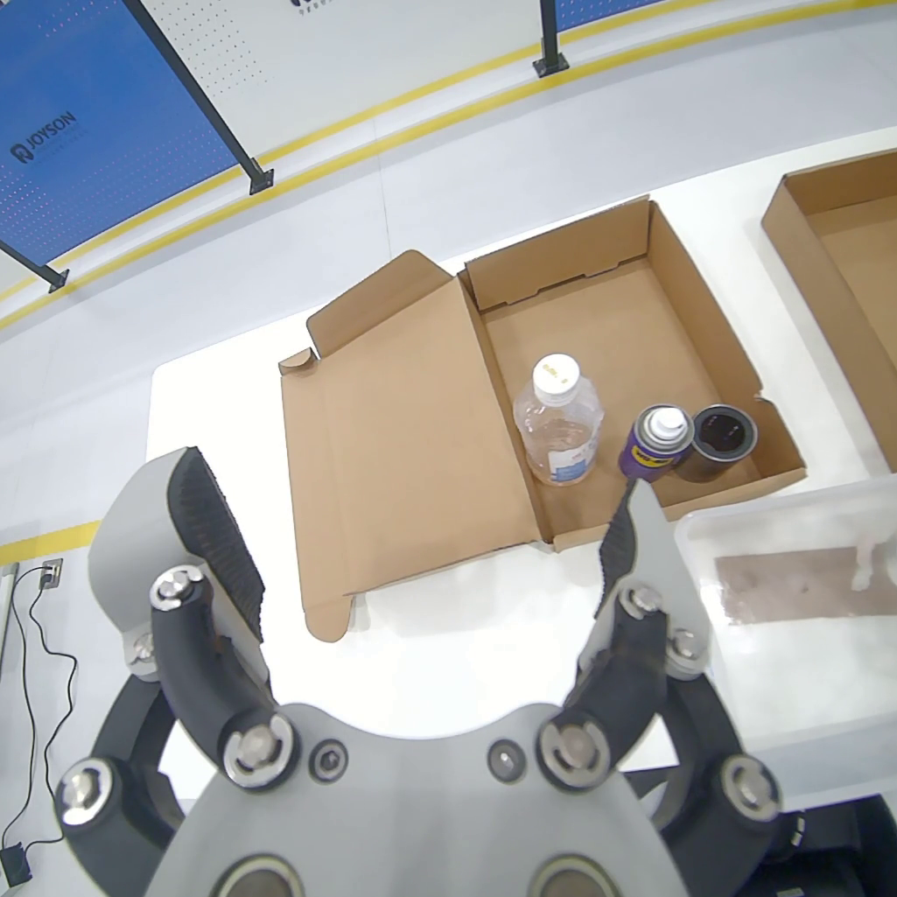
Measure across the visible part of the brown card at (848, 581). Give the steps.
True size ≈ 6.0 cm
Endpoints: (847, 546), (851, 617)
Apparent size = √((851 − 847)² + (617 − 546)²) = 71 px
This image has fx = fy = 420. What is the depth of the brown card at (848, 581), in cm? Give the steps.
Depth = focal length × true size ÷ apparent size = 420 × 6.0 ÷ 71 = 35.5 cm
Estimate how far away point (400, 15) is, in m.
1.560
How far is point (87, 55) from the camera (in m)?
1.458
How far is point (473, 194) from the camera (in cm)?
165.6
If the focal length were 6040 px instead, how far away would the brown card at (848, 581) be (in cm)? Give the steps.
Depth = focal length × true size ÷ apparent size = 6040 × 6.0 ÷ 71 = 510.4 cm
